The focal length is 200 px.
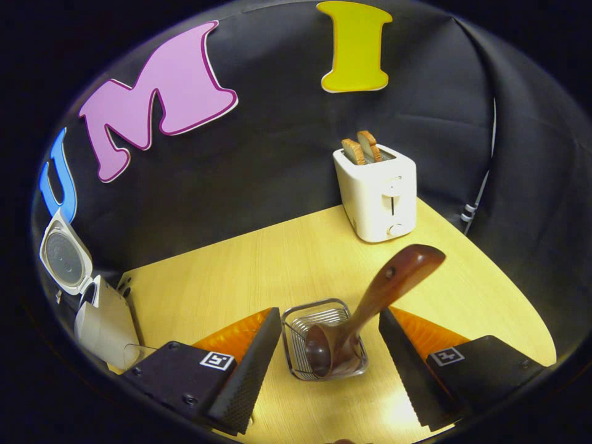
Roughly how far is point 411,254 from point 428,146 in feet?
1.483

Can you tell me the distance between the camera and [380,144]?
411 mm

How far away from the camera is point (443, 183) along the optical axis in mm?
425

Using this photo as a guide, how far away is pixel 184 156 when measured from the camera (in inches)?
12.68

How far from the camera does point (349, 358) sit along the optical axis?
0.124 meters

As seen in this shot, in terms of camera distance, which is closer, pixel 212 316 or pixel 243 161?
pixel 212 316

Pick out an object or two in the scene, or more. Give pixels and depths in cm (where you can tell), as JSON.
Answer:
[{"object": "white toaster", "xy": [380, 192], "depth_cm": 28.0}, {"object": "counter", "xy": [272, 266], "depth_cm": 39.0}, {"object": "cooker", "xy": [102, 320]}, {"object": "wire holder", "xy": [296, 324]}]

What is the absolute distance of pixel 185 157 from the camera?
32.5cm

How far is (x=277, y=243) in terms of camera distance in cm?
44.6

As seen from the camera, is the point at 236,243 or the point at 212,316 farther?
the point at 236,243

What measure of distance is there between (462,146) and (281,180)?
0.466m

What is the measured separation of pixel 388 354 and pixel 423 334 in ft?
0.519

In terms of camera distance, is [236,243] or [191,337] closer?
[191,337]

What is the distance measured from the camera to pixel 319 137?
378mm

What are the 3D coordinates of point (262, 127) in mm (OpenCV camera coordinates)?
(-68, -199, 333)

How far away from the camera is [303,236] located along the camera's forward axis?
1.441ft

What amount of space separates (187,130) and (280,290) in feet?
1.183

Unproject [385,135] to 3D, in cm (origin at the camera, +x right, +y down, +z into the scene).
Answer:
(20.2, -23.2, 39.3)
